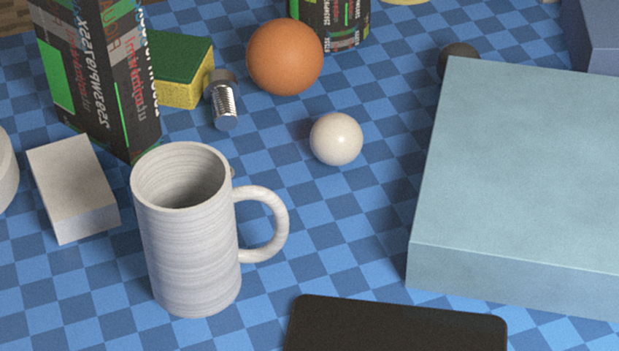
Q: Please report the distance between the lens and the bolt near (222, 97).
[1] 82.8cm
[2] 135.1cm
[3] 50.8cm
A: 1
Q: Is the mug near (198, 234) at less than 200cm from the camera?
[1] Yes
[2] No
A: 1
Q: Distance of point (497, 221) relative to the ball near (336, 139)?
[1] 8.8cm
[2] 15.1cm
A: 2
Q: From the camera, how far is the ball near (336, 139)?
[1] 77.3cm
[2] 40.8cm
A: 1
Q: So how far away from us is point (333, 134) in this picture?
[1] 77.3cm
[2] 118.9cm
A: 1
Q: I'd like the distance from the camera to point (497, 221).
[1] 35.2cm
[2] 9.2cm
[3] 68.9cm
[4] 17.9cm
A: 3
